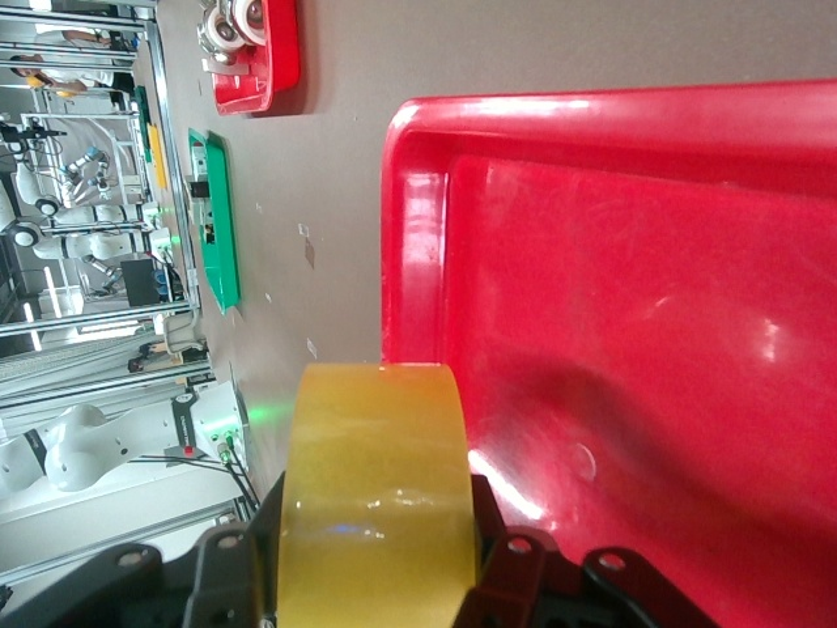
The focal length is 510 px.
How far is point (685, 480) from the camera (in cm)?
16.5
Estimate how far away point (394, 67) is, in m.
0.30
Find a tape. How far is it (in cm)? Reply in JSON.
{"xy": [373, 497], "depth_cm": 12.9}
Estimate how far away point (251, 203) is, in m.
0.73
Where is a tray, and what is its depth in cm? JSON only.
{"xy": [628, 329], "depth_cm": 17.6}
